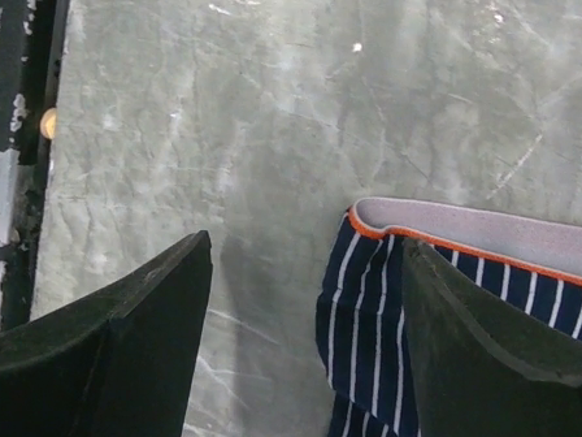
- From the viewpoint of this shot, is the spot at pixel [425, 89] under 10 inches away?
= yes
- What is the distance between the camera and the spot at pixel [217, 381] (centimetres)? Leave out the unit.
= 17.9
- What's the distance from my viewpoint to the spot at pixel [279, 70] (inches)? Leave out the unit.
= 5.9
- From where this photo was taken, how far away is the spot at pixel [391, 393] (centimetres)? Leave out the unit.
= 16.2
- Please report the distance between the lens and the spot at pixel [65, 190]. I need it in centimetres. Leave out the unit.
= 17.2
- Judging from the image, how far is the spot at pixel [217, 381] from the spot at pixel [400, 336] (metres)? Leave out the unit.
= 0.060
